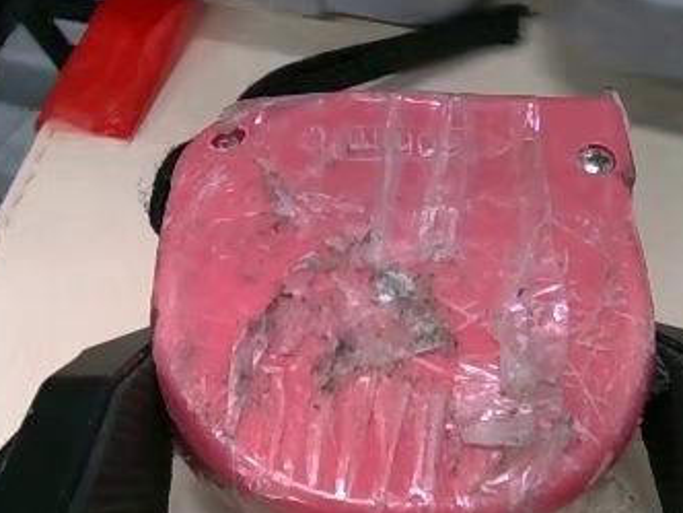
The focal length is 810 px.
How far apart, point to point, are the spot at pixel (x=15, y=326) and the tape measure seen at (x=398, y=299)?
about 2.2 inches
How far apart, point to point, are the spot at pixel (x=461, y=122) and the spot at pixel (x=171, y=483)?
about 2.2 inches
How far apart, point to point, are the spot at pixel (x=297, y=137) and the spot at pixel (x=305, y=240)?
about 0.6 inches
How far apart, point to point, are the spot at pixel (x=500, y=310) and the spot at pixel (x=332, y=334)?
about 0.7 inches
Please tell me the depth of the tape measure seen at (x=398, y=299) as seen from the camera.
about 3.5 inches
At what distance from the camera does the spot at pixel (x=171, y=483) appear?
about 3.8 inches
In terms of depth, which comes first from the camera: the spot at pixel (x=500, y=310) or the spot at pixel (x=15, y=326)?
the spot at pixel (x=500, y=310)
Can you tell how far the spot at pixel (x=332, y=334) is from the camera?
about 3.4 inches
